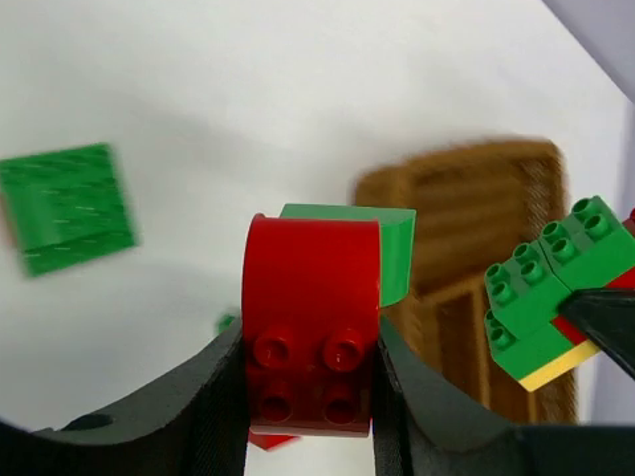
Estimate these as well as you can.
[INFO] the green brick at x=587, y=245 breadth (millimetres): 33
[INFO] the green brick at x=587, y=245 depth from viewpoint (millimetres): 213
